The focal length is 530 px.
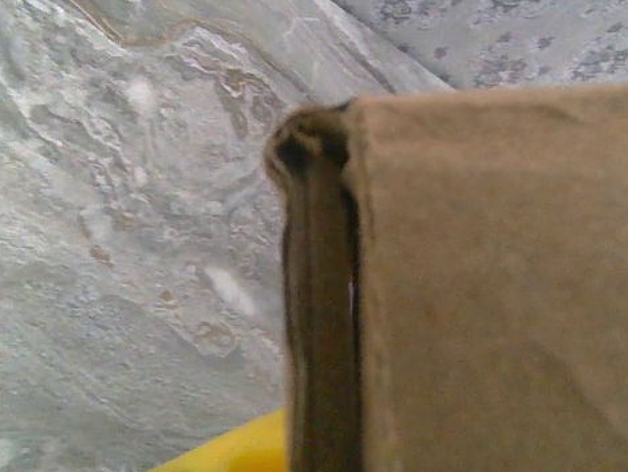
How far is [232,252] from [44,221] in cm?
8.7

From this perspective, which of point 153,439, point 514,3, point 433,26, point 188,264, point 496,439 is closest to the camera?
point 496,439

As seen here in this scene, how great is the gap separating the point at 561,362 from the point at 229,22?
0.325 metres

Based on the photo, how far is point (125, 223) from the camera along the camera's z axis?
0.246m

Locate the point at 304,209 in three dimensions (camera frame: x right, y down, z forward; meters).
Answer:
(-0.001, -0.003, 0.058)

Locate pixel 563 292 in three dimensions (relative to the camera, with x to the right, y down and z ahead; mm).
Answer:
(25, 6, 50)

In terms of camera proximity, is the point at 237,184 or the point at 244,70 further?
the point at 244,70

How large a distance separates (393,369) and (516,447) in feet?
0.044

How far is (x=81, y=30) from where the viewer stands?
0.266m

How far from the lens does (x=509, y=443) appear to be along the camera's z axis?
4.8cm

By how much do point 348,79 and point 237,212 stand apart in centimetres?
15.6

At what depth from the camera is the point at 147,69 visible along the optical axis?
0.924 ft

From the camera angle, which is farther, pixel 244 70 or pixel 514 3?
pixel 514 3

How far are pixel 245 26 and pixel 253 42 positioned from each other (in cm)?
1.2

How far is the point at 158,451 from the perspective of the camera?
0.222m

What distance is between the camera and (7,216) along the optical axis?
218 mm

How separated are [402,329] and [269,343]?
0.739ft

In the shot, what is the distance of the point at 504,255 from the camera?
0.170ft

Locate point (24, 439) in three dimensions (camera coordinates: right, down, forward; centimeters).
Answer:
(-10.5, 7.4, 19.7)

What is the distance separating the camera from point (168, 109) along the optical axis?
0.280m

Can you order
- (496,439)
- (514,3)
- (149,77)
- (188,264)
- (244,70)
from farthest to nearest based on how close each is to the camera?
(514,3)
(244,70)
(149,77)
(188,264)
(496,439)

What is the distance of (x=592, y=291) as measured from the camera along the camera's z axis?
5.0cm
